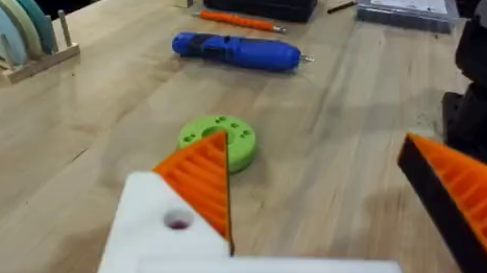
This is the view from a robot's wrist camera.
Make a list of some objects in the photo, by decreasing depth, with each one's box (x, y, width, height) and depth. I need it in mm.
1. orange pen: [195, 10, 92, 23]; 763 mm
2. blue electric screwdriver: [172, 32, 140, 40]; 578 mm
3. wooden block: [3, 44, 77, 39]; 544 mm
4. green round disc: [178, 116, 79, 57]; 432 mm

